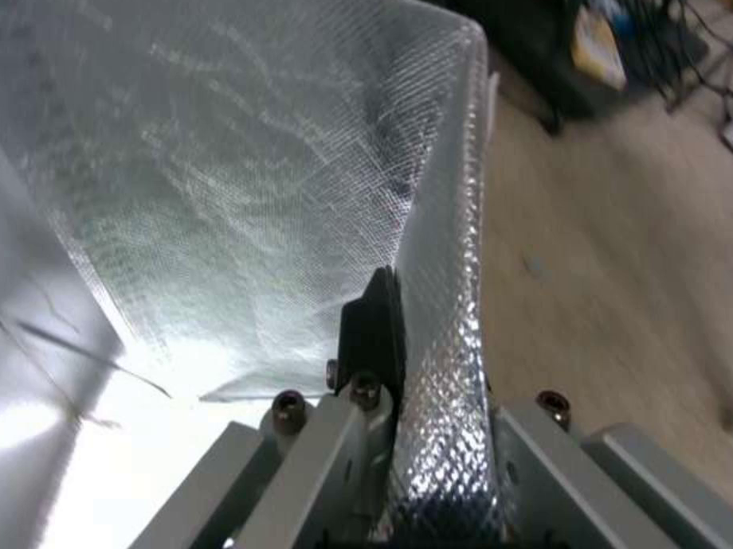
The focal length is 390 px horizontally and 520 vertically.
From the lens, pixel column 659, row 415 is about 0.474 meters away.
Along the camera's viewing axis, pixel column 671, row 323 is 0.565 meters out.
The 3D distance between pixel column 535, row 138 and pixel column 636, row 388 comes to 0.367 meters.
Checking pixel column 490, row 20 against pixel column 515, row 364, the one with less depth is pixel column 515, row 364.
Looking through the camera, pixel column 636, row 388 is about 0.486 meters away.
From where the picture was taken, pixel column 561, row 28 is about 0.726 meters away.
